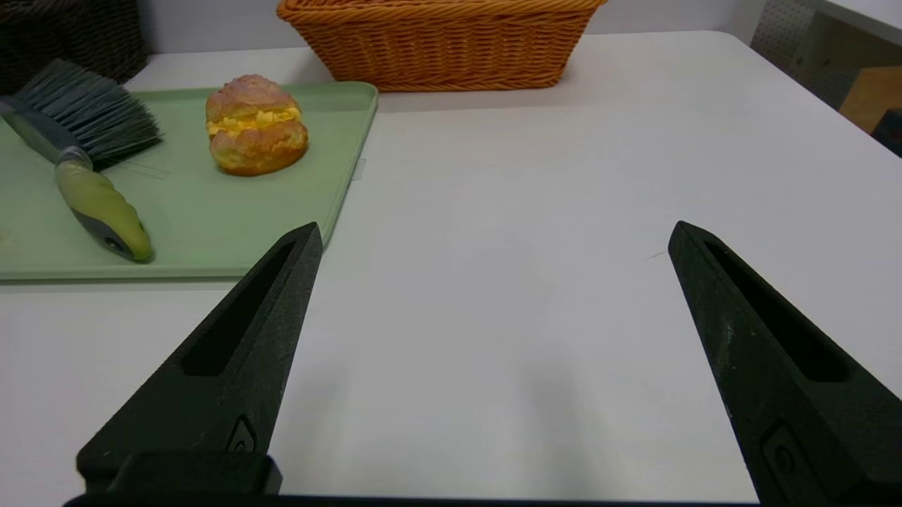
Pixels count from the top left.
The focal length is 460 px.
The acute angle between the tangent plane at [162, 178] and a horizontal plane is 0°.
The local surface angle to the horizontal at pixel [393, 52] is 65°.
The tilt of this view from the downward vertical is 48°.
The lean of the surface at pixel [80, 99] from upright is 78°.
